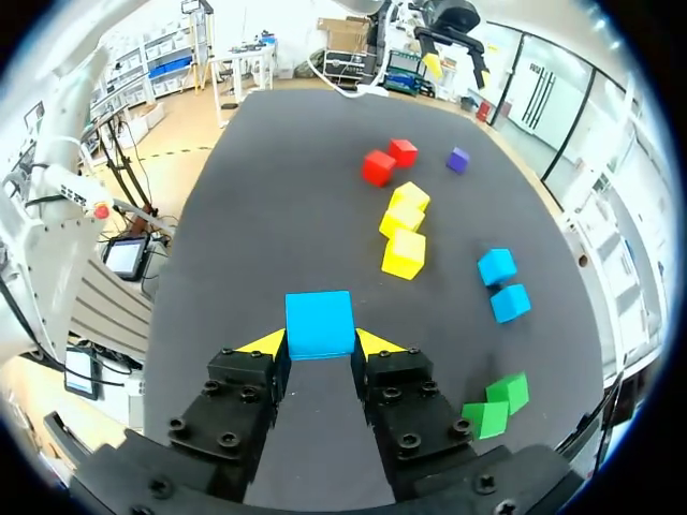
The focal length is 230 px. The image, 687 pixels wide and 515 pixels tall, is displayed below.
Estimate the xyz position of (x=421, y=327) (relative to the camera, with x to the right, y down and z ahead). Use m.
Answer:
(0.079, 0.067, 0.173)

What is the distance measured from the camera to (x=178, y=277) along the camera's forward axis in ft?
0.579

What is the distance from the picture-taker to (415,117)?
43.7 centimetres

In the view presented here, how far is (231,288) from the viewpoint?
0.178m

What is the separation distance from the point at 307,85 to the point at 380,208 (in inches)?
136.83

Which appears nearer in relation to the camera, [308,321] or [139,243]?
[308,321]

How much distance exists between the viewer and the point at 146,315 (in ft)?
2.015

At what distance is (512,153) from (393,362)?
3.952 metres

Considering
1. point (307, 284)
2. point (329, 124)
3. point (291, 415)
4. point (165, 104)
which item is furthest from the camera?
point (165, 104)

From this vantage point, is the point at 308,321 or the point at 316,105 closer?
the point at 308,321

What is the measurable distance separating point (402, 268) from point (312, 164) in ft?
0.583

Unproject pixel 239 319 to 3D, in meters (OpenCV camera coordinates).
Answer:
(-0.069, 0.055, 0.164)

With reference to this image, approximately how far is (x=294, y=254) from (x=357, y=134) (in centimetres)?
25.6

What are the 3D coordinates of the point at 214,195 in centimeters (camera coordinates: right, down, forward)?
(-13.3, -6.2, 23.7)

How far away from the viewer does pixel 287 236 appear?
214 millimetres

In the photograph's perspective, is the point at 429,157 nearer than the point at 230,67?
Yes

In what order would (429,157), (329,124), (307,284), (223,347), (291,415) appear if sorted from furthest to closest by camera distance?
(329,124) > (429,157) > (307,284) > (223,347) > (291,415)

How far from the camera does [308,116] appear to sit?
0.371 m

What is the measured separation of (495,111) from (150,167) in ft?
17.168

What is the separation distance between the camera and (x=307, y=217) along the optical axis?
9.05 inches

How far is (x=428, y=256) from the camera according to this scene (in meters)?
0.216

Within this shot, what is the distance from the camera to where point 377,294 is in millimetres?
188

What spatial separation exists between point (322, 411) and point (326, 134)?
1.190 ft
